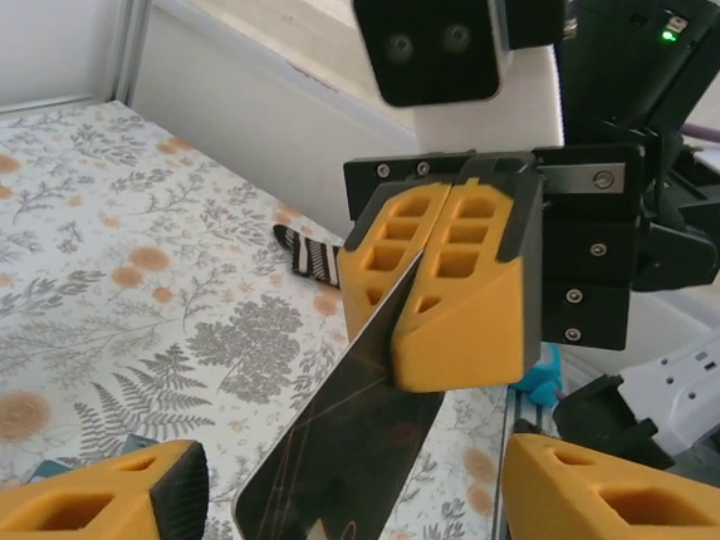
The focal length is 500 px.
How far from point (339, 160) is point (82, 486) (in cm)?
74.2

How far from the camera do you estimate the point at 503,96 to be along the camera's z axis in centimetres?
16.4

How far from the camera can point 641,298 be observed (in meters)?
0.709

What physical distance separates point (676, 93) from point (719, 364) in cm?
26.0

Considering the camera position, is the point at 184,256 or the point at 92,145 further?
the point at 92,145

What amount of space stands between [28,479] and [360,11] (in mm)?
341

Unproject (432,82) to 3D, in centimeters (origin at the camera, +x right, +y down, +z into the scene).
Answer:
(2.4, -6.1, 16.2)

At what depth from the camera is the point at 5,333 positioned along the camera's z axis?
378 mm

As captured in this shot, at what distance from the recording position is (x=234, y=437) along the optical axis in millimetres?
399

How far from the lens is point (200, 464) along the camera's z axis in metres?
0.089

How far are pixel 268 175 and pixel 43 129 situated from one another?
33.2 centimetres

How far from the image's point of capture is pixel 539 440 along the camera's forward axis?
3.44 inches

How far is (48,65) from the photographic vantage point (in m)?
0.686

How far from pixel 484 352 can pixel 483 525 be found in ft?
1.288

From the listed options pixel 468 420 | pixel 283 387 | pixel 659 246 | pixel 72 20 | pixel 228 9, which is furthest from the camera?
pixel 228 9

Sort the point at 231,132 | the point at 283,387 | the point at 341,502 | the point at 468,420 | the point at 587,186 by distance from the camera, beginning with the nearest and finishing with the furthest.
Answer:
the point at 341,502 < the point at 587,186 < the point at 283,387 < the point at 468,420 < the point at 231,132

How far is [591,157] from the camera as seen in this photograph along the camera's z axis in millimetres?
162

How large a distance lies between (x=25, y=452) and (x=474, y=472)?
0.384 m

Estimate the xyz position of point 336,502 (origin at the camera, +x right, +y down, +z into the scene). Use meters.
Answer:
(-0.005, 0.050, 0.105)

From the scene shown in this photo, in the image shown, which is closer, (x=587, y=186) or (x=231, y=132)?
(x=587, y=186)

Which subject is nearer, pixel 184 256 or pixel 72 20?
pixel 184 256

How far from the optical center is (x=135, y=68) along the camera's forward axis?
0.780 meters

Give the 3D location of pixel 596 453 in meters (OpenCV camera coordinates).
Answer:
(0.039, 0.030, 0.082)
